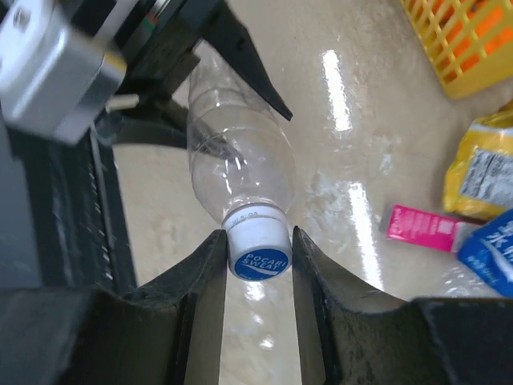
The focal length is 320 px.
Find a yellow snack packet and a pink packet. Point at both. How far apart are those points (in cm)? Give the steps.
Yellow snack packet: at (478, 192), depth ≈ 31.9 cm
Pink packet: at (412, 226), depth ≈ 32.7 cm
Offset across the image ≈ 7.4 cm
Depth offset = 32.7 − 31.9 = 0.8 cm
Total distance = √(offset across the image² + depth offset²) = √(7.4² + 0.8²) = 7.4 cm
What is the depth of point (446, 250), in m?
0.321
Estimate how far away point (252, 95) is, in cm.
20.4
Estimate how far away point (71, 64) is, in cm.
10.4
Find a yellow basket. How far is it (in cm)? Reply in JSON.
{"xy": [466, 35], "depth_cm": 24.8}
